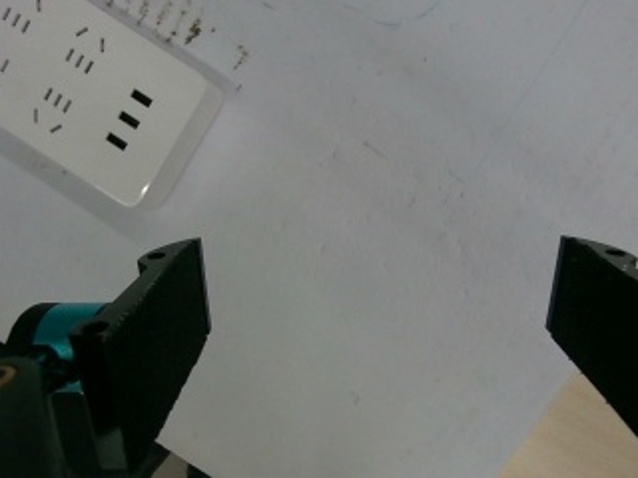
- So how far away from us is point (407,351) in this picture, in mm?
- Around 267 mm
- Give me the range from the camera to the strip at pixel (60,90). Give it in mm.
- Around 245 mm
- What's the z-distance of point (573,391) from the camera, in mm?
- Around 262 mm
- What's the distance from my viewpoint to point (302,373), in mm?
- Around 274 mm
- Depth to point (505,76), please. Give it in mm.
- Around 251 mm
